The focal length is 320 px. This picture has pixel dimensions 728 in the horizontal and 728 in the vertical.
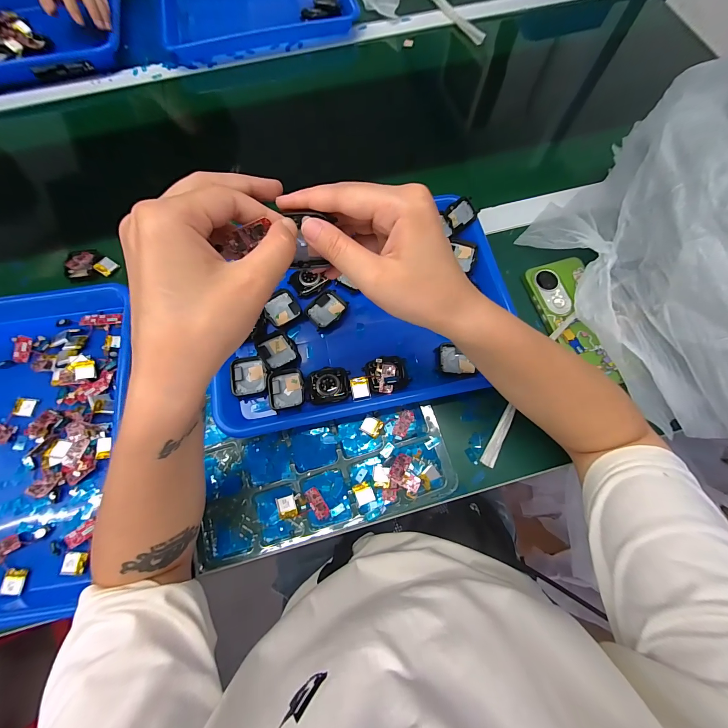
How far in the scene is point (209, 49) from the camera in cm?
53.3

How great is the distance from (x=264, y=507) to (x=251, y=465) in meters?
0.044

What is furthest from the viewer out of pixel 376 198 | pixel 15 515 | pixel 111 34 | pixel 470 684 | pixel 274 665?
pixel 111 34

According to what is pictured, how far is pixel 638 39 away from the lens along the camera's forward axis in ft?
1.945

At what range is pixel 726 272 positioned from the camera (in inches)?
11.27

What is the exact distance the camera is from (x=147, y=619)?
0.210m

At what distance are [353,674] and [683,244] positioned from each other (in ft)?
1.522

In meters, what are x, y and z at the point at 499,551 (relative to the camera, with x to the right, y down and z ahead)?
(0.169, 0.235, 0.398)

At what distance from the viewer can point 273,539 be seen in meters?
0.313

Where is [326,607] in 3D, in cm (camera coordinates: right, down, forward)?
(-3.8, 24.5, 32.0)

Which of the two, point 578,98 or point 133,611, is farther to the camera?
point 578,98

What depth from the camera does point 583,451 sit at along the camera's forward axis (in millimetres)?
276

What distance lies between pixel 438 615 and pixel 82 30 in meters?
0.916

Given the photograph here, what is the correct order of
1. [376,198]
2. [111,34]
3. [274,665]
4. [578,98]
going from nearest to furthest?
[376,198]
[274,665]
[111,34]
[578,98]

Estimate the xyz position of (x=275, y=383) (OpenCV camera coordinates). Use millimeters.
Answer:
(-93, 21, 335)

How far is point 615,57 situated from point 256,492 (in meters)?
1.020

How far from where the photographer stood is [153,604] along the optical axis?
218mm

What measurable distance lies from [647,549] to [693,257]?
276mm

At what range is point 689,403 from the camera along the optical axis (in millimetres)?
314

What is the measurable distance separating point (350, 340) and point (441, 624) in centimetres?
26.9

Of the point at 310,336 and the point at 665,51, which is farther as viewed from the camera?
the point at 665,51

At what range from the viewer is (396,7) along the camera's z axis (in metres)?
0.538

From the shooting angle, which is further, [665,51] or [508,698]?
[665,51]
